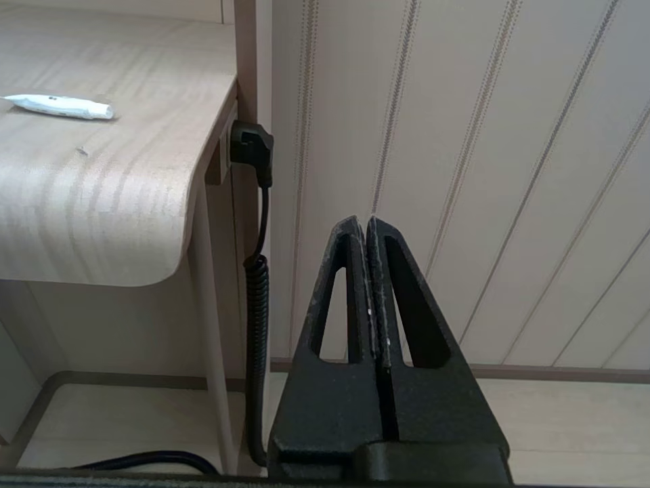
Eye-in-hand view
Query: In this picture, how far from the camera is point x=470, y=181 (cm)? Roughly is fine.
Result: 64 cm
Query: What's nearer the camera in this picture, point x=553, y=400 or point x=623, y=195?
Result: point x=623, y=195
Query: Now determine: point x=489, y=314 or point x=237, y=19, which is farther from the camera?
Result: point x=489, y=314
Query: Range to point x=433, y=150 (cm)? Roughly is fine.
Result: 61 cm
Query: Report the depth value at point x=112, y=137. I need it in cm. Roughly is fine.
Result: 29 cm
